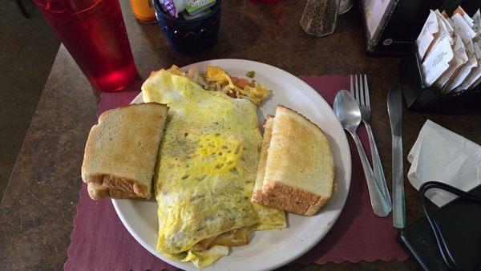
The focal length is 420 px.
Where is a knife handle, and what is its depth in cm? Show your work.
Pixel: (398, 184)
Endpoints: (397, 135), (399, 228)
Size in pixels = √((399 - 397)² + (228 - 135)²) = 93 px
Real size ≈ 11.0 cm
Distance = focal length · real size / size in pixels = 420 · 11.0 / 93 = 49.7 cm
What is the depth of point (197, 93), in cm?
55.3
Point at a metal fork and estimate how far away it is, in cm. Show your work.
Pixel: (366, 116)
Endpoints: (357, 74), (390, 204)
Size in pixels = √((390 - 357)² + (204 - 74)²) = 134 px
Real size ≈ 18.2 cm
Distance = focal length · real size / size in pixels = 420 · 18.2 / 134 = 57.0 cm
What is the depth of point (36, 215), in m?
0.51
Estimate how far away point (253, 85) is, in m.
0.58
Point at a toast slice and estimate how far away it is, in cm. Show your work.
Pixel: (295, 165)
Endpoints: (293, 110), (297, 213)
Size in pixels = √((297 - 293)² + (213 - 110)²) = 103 px
Real size ≈ 11.7 cm
Distance = focal length · real size / size in pixels = 420 · 11.7 / 103 = 47.7 cm
